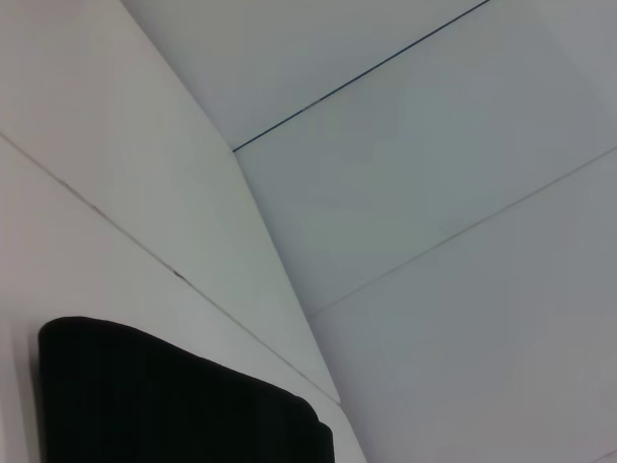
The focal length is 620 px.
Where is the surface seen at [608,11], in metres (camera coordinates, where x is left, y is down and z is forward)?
(-0.485, -0.356, 1.019)

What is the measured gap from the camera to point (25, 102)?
1.341 feet

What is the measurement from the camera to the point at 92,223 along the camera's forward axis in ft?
1.33

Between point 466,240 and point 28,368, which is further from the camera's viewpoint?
point 466,240

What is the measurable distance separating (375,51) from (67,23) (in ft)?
2.06

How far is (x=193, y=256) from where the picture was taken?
57.1 centimetres

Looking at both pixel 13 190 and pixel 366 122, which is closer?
pixel 13 190

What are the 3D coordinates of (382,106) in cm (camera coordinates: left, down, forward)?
(-12.9, -22.0, 109.0)

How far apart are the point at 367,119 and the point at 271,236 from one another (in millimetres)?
267

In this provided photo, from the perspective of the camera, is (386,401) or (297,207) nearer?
(386,401)

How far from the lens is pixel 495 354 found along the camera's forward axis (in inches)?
33.61

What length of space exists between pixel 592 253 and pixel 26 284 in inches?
30.67

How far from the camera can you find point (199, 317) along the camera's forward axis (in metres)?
0.50

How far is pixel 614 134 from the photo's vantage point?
3.049ft

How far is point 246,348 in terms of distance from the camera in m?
0.58

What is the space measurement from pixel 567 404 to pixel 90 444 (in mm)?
700

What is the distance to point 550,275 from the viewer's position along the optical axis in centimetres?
87.4
